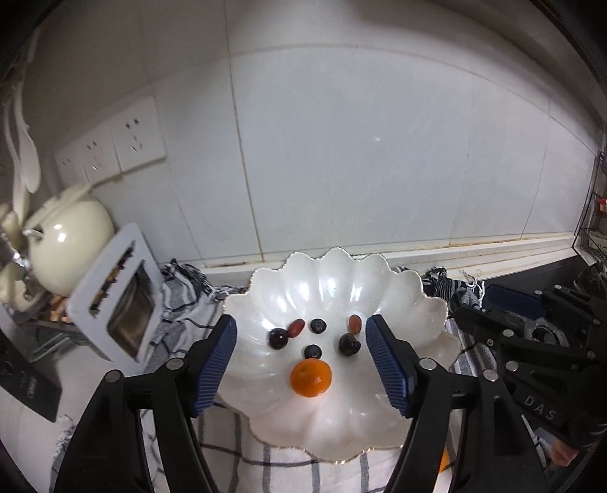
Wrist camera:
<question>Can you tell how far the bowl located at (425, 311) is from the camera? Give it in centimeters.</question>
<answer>27.3</answer>
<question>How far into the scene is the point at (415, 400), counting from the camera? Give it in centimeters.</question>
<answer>6.1</answer>
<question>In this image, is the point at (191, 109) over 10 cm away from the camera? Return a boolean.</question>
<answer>True</answer>
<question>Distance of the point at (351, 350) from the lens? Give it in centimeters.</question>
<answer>27.0</answer>
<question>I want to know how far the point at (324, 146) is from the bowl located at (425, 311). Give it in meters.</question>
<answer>0.253</answer>
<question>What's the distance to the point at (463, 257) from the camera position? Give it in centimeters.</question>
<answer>38.0</answer>
